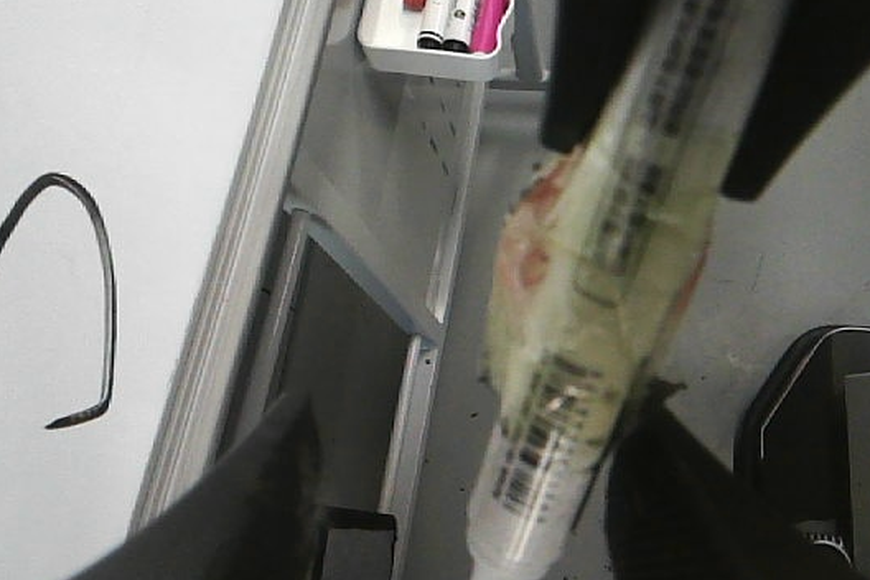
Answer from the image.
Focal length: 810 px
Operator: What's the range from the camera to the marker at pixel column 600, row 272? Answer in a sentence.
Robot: Its depth is about 9.0 cm.
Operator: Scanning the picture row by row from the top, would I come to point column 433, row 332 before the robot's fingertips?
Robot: Yes.
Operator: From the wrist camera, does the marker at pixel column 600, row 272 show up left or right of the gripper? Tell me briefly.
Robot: The marker at pixel column 600, row 272? right.
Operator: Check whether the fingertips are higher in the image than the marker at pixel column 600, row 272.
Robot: No.
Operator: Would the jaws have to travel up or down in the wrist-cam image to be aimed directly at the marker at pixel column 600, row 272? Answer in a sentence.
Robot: I'd say up.
